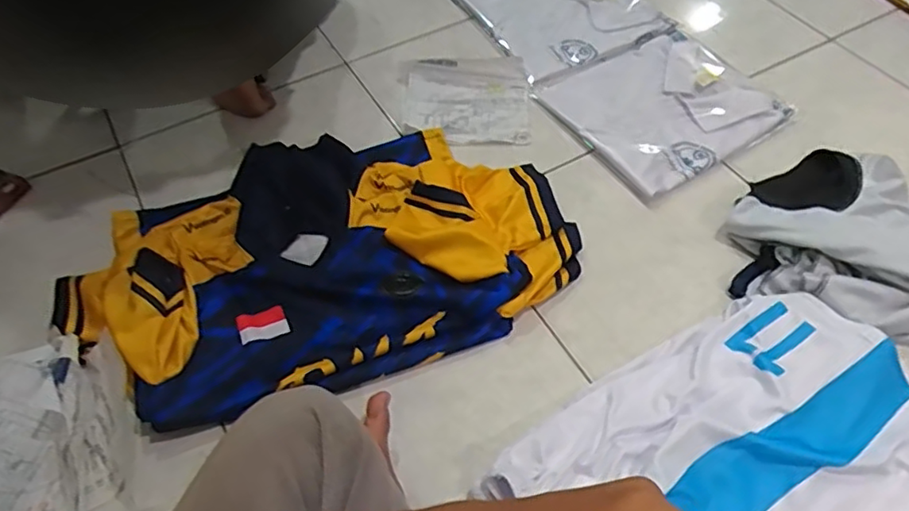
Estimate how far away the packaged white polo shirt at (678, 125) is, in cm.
98.1
